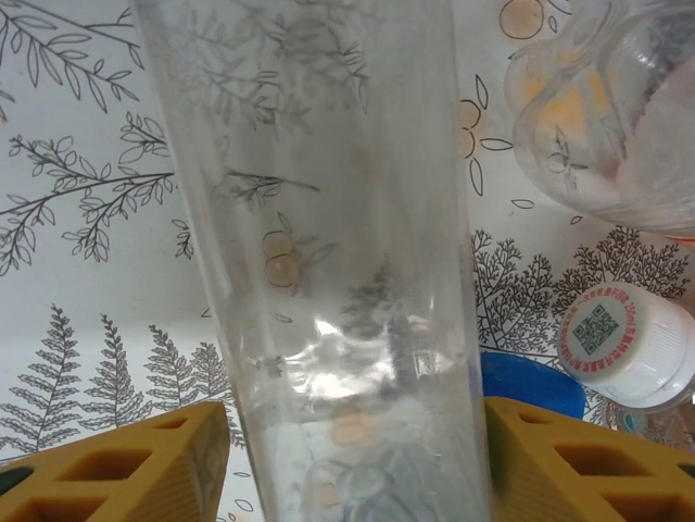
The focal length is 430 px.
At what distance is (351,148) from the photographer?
0.12 metres

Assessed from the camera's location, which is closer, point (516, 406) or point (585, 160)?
point (516, 406)

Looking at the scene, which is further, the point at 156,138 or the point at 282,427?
the point at 282,427

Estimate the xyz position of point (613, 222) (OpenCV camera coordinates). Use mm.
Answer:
(79, -11, 124)

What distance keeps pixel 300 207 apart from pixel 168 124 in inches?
1.55

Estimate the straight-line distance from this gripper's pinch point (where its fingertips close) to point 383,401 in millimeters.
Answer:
37

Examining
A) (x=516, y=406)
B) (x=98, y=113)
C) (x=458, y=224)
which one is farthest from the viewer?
(x=458, y=224)

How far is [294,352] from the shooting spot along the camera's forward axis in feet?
0.42

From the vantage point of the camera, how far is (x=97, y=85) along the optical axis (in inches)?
4.07

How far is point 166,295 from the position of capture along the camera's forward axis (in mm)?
118

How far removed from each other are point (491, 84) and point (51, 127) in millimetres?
115

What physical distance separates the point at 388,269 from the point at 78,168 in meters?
0.09

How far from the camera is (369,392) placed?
13.0 cm

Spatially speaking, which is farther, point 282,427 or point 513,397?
point 282,427

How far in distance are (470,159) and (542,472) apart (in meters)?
0.09

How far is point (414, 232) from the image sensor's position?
4.92 inches

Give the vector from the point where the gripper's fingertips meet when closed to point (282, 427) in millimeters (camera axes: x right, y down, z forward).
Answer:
(-20, 16, 36)

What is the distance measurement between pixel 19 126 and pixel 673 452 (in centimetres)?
14.9

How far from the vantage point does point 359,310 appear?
128 millimetres

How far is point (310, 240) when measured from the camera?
121 millimetres

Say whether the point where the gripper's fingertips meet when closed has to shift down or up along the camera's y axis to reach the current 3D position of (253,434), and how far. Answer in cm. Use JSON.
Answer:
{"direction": "down", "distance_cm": 1.9}

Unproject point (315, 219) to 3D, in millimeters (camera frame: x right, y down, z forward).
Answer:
(-8, -12, 119)

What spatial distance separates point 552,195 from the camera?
0.13 meters

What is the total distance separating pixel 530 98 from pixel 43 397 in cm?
16.2

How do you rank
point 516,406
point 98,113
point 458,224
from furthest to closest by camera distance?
point 458,224 → point 98,113 → point 516,406

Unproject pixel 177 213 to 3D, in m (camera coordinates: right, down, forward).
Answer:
(-0.044, -0.013, 0.114)

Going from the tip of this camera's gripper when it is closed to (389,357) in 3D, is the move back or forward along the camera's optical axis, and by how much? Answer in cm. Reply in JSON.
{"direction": "forward", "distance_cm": 3.8}
